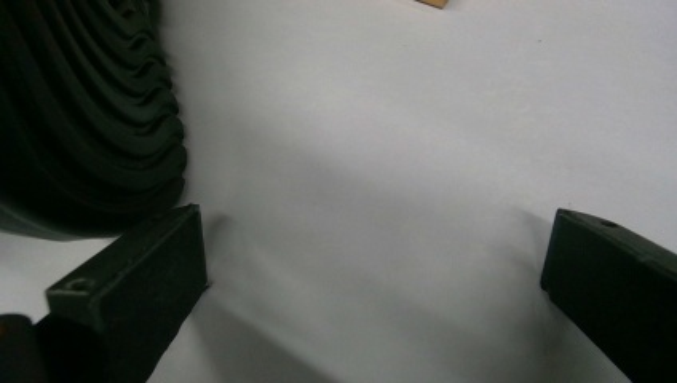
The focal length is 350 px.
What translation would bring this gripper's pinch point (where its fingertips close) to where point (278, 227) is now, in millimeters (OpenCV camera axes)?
(-28, 5, 2)

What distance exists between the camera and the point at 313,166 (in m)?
0.122

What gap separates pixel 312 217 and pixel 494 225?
60 mm

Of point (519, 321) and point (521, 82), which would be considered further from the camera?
point (521, 82)

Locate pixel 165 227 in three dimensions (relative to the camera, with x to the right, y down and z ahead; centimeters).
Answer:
(-3.7, 0.8, 7.4)

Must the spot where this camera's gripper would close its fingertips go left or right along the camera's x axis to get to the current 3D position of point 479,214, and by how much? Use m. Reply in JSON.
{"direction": "right", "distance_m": 0.038}

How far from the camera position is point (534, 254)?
0.362 ft

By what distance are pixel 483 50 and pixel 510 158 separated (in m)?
0.050

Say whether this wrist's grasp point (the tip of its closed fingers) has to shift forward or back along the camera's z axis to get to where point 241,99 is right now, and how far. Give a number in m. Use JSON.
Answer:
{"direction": "forward", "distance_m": 0.022}

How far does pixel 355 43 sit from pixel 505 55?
0.061m

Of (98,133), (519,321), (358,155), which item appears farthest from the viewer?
(358,155)

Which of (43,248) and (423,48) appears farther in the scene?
(423,48)

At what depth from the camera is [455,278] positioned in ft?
0.354

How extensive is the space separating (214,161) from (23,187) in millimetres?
62

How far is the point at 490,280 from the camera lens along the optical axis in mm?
108

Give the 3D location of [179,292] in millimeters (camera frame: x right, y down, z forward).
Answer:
(-35, 22, 76)

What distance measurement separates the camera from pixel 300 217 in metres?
0.116

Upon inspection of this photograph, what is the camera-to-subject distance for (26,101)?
2.49 inches

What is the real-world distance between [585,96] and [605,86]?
10 mm

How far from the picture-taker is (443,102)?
0.132 metres

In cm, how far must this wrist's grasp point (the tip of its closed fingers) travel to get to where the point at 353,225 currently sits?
0.6

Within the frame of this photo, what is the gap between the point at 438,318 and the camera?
10.4cm

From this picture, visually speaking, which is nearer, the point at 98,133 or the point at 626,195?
the point at 98,133

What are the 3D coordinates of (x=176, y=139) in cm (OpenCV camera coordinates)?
(-5.6, -1.8, 12.1)

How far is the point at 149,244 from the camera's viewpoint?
2.58 inches

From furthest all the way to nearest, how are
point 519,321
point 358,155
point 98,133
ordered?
point 358,155 > point 519,321 > point 98,133

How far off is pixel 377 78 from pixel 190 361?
114mm
